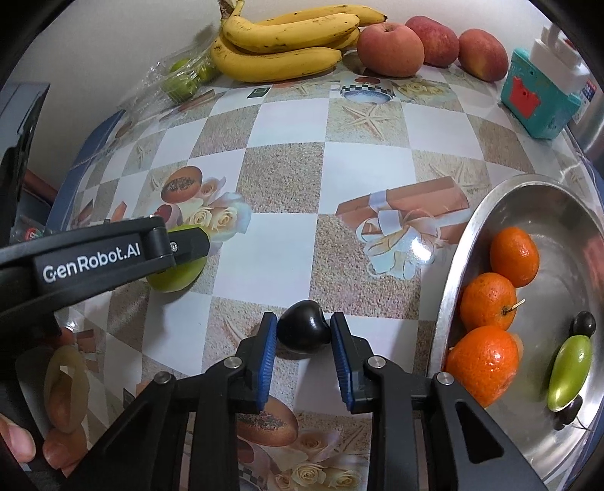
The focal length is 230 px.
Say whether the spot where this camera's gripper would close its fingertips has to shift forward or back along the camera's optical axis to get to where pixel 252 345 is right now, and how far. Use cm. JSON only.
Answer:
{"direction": "back", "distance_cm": 3.8}

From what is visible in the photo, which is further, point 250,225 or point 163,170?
point 163,170

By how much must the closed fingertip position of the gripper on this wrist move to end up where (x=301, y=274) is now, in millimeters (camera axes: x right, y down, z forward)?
(-1, -28, 12)

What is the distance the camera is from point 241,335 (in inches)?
5.46

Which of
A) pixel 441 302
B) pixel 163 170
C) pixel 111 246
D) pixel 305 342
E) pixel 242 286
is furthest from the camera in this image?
pixel 163 170

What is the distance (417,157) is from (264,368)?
0.547 feet

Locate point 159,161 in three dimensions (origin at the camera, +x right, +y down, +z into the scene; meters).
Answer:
(-0.161, -0.112, 0.210)

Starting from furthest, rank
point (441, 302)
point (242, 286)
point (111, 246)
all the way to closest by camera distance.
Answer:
point (242, 286), point (441, 302), point (111, 246)

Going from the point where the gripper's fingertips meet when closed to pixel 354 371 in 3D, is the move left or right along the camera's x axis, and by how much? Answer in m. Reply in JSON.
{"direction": "right", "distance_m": 0.018}

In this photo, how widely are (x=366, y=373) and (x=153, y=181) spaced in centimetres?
25.6

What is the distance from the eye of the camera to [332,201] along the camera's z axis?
14.9cm

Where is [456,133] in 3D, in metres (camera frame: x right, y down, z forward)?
(0.133, -0.107, 0.142)

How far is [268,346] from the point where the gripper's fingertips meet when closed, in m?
0.038

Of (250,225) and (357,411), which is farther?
(250,225)

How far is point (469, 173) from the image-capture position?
132 mm

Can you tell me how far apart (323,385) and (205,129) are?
25.4cm

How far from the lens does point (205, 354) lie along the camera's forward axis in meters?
0.140

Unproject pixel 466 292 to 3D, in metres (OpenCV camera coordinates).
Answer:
(0.088, 0.017, 0.100)

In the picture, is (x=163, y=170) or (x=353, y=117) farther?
(x=163, y=170)

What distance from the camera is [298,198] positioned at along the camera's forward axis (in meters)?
0.155

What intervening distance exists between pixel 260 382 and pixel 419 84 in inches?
11.05

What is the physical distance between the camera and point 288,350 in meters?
0.130

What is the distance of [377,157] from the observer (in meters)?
0.150

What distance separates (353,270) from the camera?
135mm

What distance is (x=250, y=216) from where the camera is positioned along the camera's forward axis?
0.525ft

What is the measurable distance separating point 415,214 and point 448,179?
4.4 centimetres

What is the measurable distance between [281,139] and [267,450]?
231 mm
